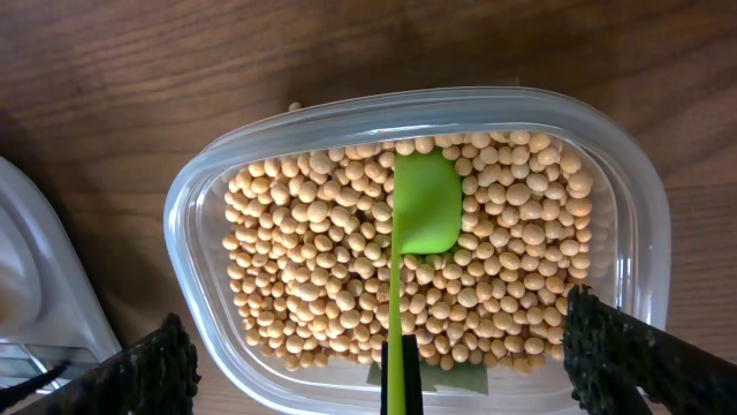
**Can you tell me the distance from the gripper's fingers to the white scale at <54, 327>, in cm?**
The gap between the jaw tips and the white scale at <54, 327> is about 28.5 cm.

**tcp to the green spoon at <428, 194> along the approach axis, how far
(in cm)**
Along the gripper's pointing direction, the green spoon at <428, 194> lies ahead of the fingertips by 4.8 cm.

**How much higher or lower than the tool line is the green spoon at <428, 194>, as seen by the wrist camera, in cm?**
In the eye-in-hand camera, the up/down gap between the gripper's aim and the green spoon at <428, 194> is 2.1 cm up.

**In the left-right direction, how far is the green spoon at <428, 194> from the fingers, in cm?**
In the left-right direction, the green spoon at <428, 194> is displaced from the claw by 2.2 cm right.

